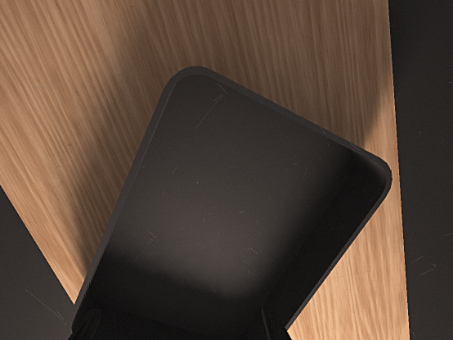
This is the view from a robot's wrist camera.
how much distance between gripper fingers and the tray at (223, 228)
roughly 4.4 in
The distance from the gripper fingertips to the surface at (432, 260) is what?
roughly 9.7 in
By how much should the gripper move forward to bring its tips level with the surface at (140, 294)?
roughly 4.2 in
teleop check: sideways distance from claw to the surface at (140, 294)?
1.7 in left
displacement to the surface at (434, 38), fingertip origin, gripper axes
6.3 in right / 4.3 in up / 4.3 in forward
